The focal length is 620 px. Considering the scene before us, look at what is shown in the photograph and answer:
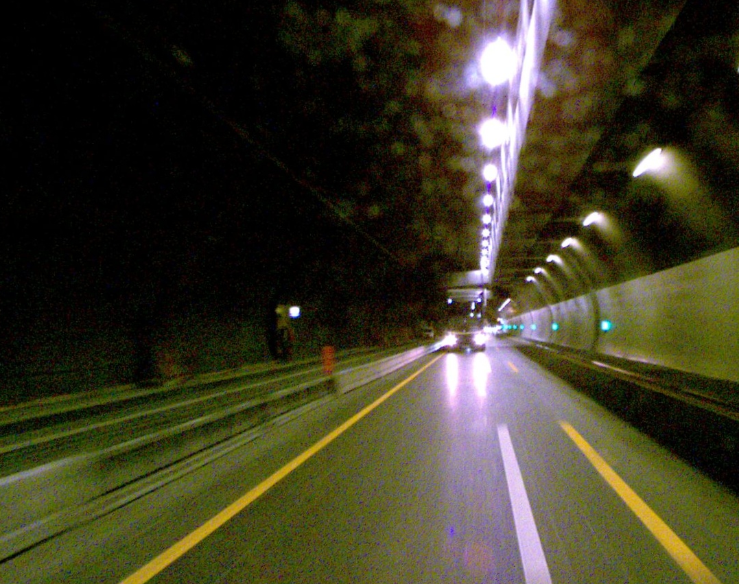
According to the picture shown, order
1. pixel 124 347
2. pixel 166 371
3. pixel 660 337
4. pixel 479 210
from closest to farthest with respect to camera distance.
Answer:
pixel 660 337 → pixel 124 347 → pixel 166 371 → pixel 479 210

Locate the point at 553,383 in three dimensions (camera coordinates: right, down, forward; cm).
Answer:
(541, 263, 1735)

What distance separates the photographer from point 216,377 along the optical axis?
2478 cm

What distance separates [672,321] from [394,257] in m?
31.3

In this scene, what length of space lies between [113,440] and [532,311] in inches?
2451

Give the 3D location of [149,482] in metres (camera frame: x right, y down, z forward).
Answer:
(-2.45, 2.22, 7.69)

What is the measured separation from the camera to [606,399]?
13.1 m

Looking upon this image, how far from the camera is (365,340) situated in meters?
58.5

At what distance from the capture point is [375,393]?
16342 millimetres

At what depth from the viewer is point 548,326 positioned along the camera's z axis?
2121 inches

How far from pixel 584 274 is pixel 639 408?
19.2 metres

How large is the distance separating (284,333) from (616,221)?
19.2 m

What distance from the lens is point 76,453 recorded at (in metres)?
10.1

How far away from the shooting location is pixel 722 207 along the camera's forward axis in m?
12.2

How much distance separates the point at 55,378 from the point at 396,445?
11.8 m

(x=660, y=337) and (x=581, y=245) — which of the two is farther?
(x=581, y=245)

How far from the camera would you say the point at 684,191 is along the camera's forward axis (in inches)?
527

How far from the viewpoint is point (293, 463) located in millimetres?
8132

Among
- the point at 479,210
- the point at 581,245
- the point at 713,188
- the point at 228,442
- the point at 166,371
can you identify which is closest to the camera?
the point at 228,442

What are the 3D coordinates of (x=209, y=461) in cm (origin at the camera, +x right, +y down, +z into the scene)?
(-193, 215, 826)

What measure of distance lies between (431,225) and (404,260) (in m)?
12.3

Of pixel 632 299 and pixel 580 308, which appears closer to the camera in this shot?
pixel 632 299

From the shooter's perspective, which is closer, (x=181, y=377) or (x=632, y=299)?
(x=181, y=377)
